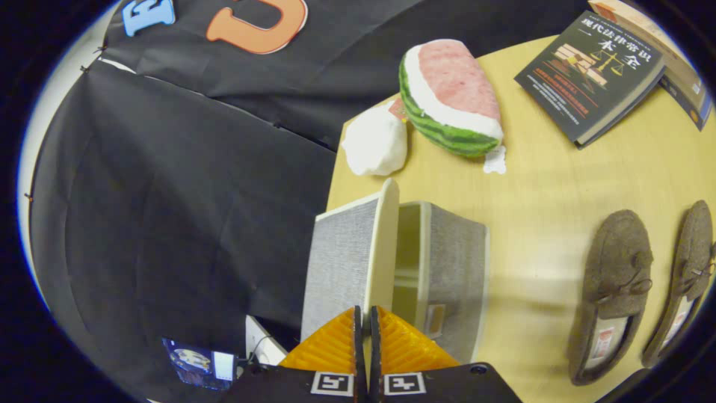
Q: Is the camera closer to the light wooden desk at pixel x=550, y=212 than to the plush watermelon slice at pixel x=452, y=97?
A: Yep
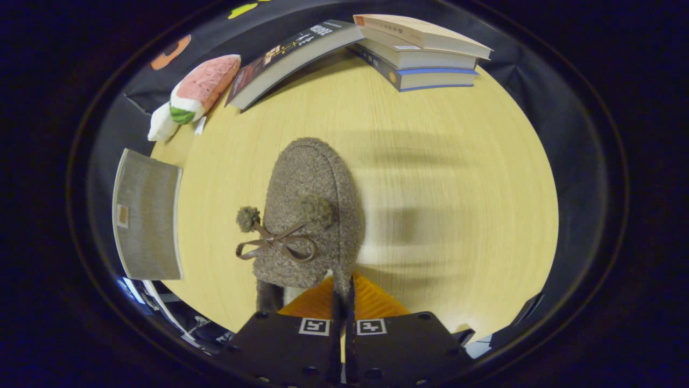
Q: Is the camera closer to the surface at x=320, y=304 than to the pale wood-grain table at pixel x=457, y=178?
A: Yep
